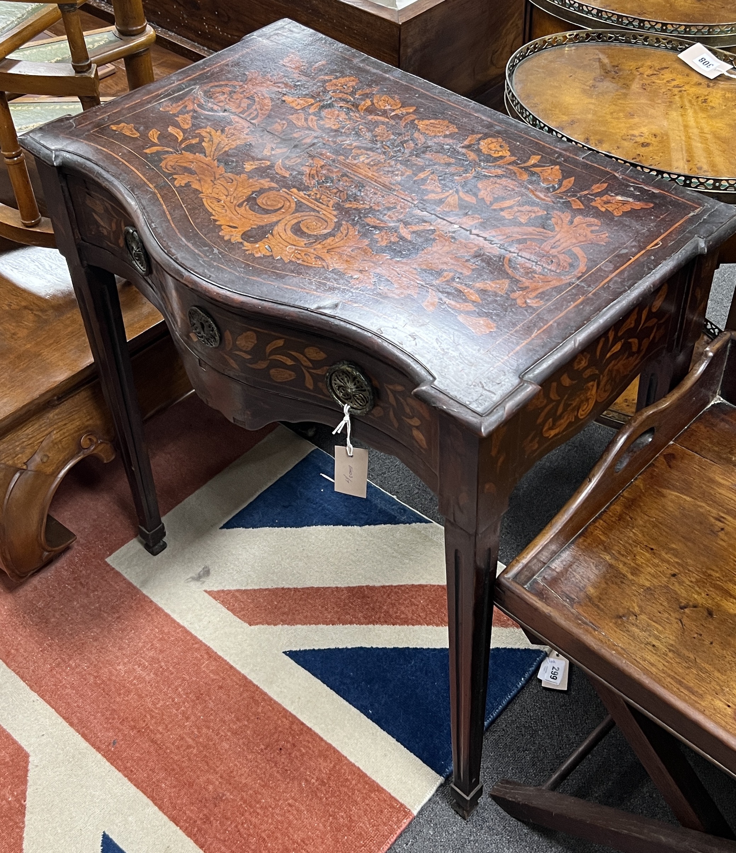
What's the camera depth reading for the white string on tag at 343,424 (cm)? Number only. 156
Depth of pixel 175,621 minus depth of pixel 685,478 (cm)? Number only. 49
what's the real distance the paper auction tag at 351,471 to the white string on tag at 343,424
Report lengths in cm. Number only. 8
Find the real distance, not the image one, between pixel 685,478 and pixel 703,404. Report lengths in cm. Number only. 12
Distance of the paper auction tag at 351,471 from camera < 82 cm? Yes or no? no
